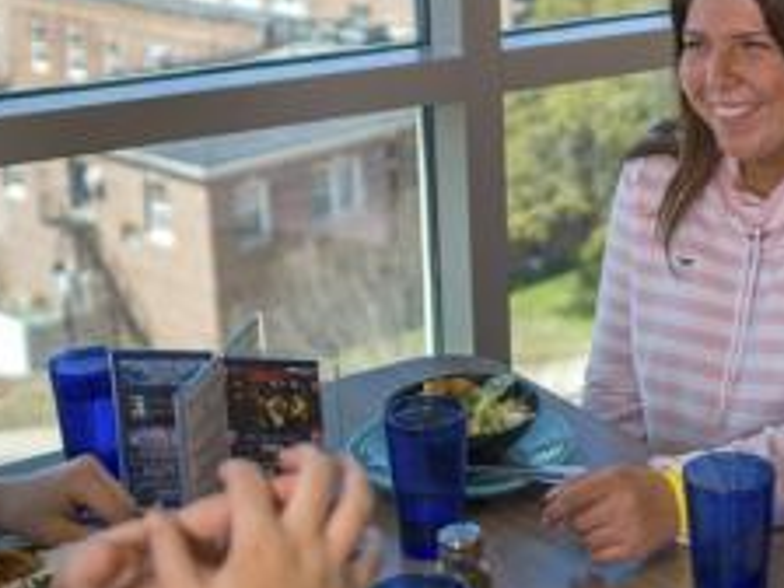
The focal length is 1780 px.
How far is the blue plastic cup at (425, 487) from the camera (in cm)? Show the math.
Endpoints: (423, 394), (429, 560)
Actual size ≈ 14.5 cm
Apparent size = √((429 − 423)² + (560 − 394)²) = 166 px
Depth = focal length × actual size ÷ apparent size = 1780 × 14.5 ÷ 166 = 155.5 cm
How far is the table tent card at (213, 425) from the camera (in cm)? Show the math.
Endpoints: (116, 427), (321, 427)
Actual size ≈ 18.7 cm
Apparent size = 321 − 116 = 205 px
Depth = focal length × actual size ÷ apparent size = 1780 × 18.7 ÷ 205 = 162.4 cm
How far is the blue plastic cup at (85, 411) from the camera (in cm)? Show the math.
Endpoints: (101, 346), (115, 478)
Actual size ≈ 12.9 cm
Apparent size = √((115 − 101)² + (478 − 346)²) = 133 px
Depth = focal length × actual size ÷ apparent size = 1780 × 12.9 ÷ 133 = 172.6 cm
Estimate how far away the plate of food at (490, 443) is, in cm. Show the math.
Endpoints: (348, 441), (575, 437)
Actual size ≈ 22.5 cm
Apparent size = √((575 − 348)² + (441 − 437)²) = 227 px
Depth = focal length × actual size ÷ apparent size = 1780 × 22.5 ÷ 227 = 176.4 cm
